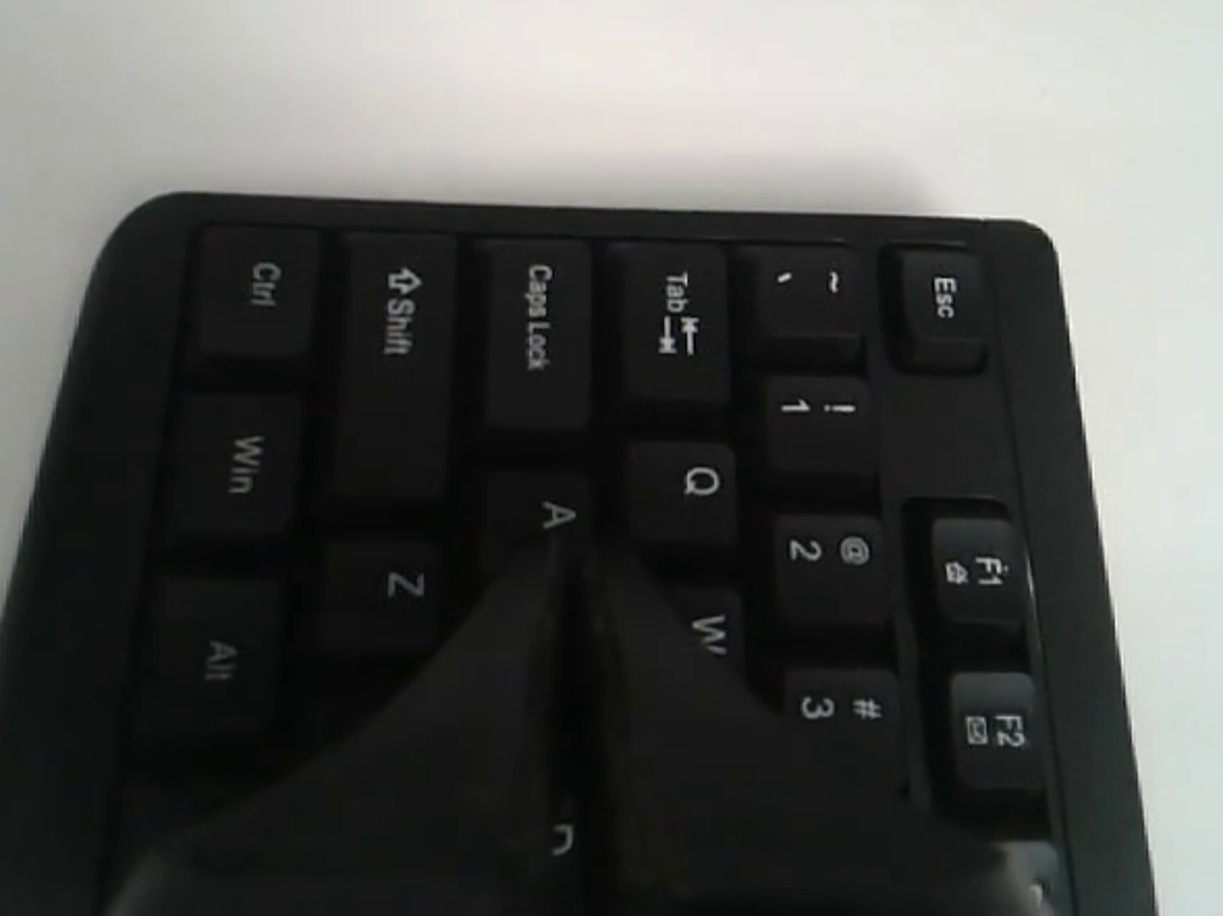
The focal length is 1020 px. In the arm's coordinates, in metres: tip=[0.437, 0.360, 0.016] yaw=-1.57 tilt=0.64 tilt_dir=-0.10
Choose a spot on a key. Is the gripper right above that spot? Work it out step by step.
Key: at (395, 370)
Spot straight below the gripper: (552, 662)
Offset right in the image ~ -0.022 m
Offset up in the image ~ 0.037 m
Image right, in the arm's axes = (cos(yaw), sin(yaw)) = (cos(-1.57), sin(-1.57)) = (0.001, -1.000)
Image up, in the arm's axes = (-sin(yaw), cos(yaw)) = (1.000, 0.001)
Move = offset right * image right + offset up * image up = -0.022 * (0.001, -1.000) + 0.037 * (1.000, 0.001) = (0.037, 0.022) m
Goal = tip + move = (0.437, 0.360) + (0.037, 0.022) = (0.474, 0.382) m
Distance to move = sqrt(0.037**2 + 0.022**2) = 0.043 m
Lined up (within 0.02 m)? 0.043 >= 0.02, so no
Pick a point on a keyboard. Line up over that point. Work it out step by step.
Keyboard: at (331, 401)
Spot straight below the gripper: (552, 662)
Offset right in the image ~ -0.031 m
Offset up in the image ~ 0.033 m
Image right, in the arm's axes = (cos(yaw), sin(yaw)) = (cos(-1.57), sin(-1.57)) = (0.001, -1.000)
Image up, in the arm's axes = (-sin(yaw), cos(yaw)) = (1.000, 0.001)
Move = offset right * image right + offset up * image up = -0.031 * (0.001, -1.000) + 0.033 * (1.000, 0.001) = (0.033, 0.031) m
Goal = tip + move = (0.437, 0.360) + (0.033, 0.031) = (0.470, 0.391) m
Distance to move = sqrt(0.033**2 + 0.031**2) = 0.045 m
Lined up already (within 0.02 m)? 0.045 >= 0.02, so no
